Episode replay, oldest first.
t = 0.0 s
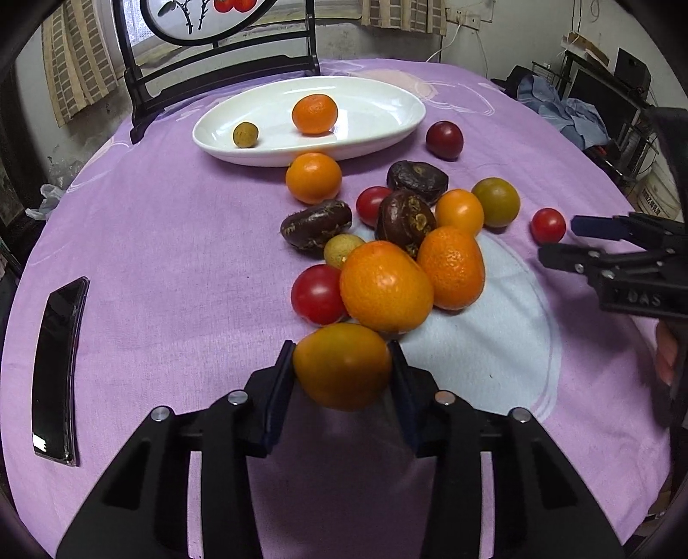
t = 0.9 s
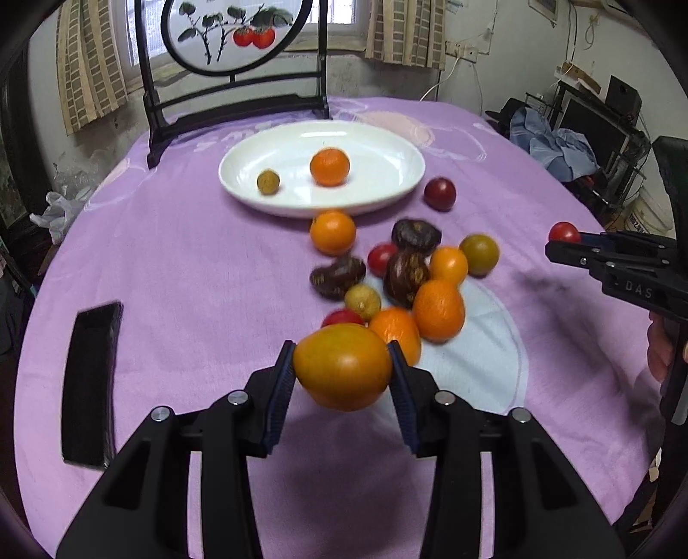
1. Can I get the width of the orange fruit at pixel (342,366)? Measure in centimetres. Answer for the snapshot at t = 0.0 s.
3.8cm
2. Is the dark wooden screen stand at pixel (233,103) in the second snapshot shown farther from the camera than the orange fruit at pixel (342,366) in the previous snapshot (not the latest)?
yes
